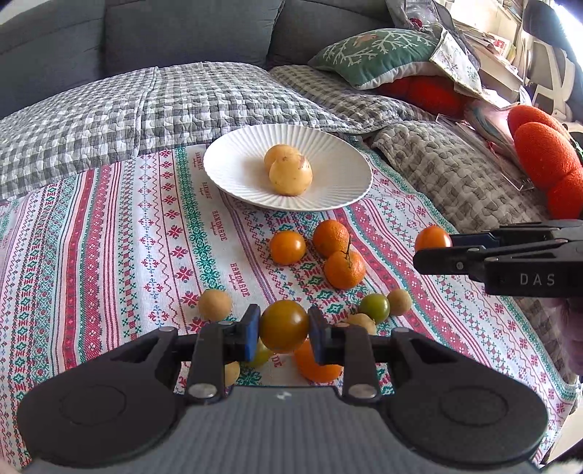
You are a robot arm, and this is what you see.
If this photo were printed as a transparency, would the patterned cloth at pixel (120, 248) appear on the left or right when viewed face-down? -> Right.
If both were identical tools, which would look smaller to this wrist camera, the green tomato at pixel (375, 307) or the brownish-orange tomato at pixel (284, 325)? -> The green tomato.
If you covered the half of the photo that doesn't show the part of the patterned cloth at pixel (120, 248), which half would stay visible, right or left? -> Left.
